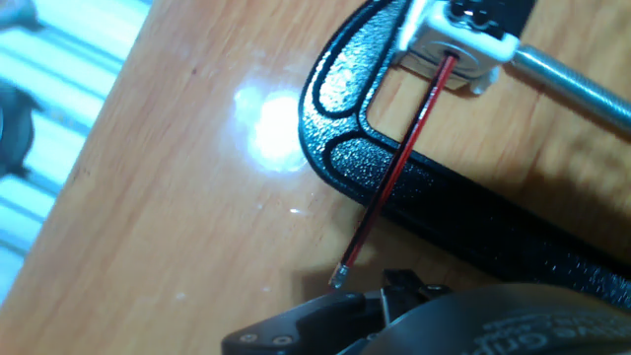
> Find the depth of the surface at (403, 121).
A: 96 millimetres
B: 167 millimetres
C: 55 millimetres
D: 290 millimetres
D
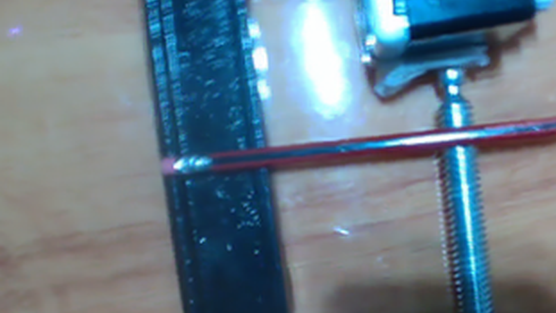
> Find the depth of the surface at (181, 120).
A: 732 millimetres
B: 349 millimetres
B
